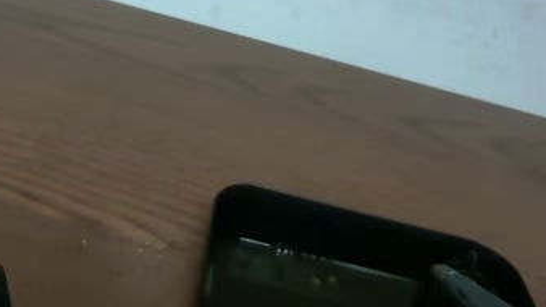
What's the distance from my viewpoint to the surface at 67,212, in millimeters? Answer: 317 mm
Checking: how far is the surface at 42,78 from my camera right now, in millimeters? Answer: 421 mm
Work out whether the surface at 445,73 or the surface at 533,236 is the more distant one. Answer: the surface at 445,73
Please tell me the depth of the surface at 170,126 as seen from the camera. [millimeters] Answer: 419 mm
